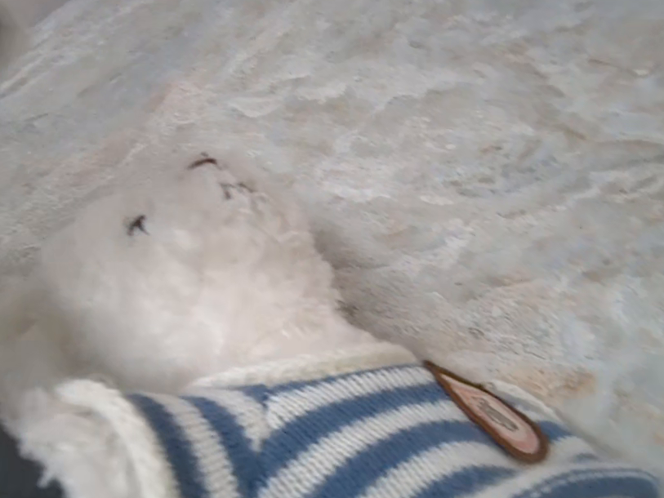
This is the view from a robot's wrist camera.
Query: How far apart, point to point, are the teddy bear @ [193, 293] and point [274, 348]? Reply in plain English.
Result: Best guess: 1.3in.
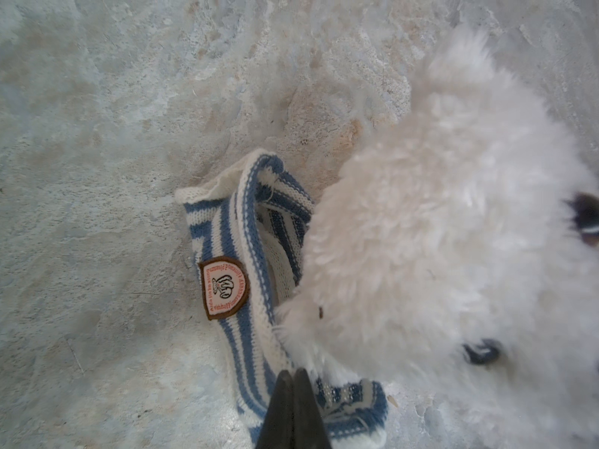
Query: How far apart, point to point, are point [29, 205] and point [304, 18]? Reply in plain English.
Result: Best guess: 9.4in.
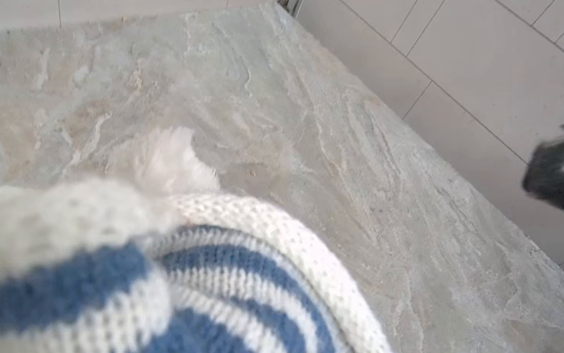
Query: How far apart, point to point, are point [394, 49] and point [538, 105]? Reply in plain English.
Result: Best guess: 9.3in.
